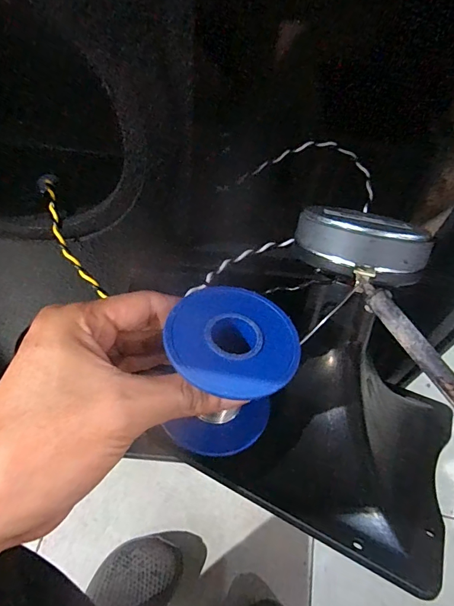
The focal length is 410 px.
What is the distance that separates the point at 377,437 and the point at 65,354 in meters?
0.185

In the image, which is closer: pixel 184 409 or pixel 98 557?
pixel 184 409

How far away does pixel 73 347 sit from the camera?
0.174m

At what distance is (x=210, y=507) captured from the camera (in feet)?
2.094

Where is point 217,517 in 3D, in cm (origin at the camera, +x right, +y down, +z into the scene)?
(-1.4, 33.3, 63.0)

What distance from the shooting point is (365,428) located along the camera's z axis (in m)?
0.248

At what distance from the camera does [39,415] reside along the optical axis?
15.7cm

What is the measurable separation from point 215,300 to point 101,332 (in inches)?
2.22

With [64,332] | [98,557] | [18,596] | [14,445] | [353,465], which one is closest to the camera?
[14,445]

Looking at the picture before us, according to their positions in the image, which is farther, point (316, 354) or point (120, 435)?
point (316, 354)

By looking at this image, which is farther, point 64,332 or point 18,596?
point 18,596

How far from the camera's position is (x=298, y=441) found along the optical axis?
24.7 centimetres

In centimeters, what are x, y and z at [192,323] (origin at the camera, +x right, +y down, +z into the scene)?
(-1.6, 1.0, 19.2)

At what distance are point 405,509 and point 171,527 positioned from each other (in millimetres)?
489

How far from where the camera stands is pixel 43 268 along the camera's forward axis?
355 mm

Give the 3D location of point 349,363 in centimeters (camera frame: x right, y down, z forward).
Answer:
(7.8, 3.8, 25.7)

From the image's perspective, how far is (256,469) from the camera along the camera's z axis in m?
0.240

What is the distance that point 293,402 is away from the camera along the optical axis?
0.255 m

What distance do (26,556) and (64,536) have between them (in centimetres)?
26.5

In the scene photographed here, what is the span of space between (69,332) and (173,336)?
0.148 feet

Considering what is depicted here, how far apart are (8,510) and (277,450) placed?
5.83 inches

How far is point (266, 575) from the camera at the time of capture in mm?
595

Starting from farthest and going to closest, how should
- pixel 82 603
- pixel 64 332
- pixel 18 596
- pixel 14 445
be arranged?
1. pixel 82 603
2. pixel 18 596
3. pixel 64 332
4. pixel 14 445
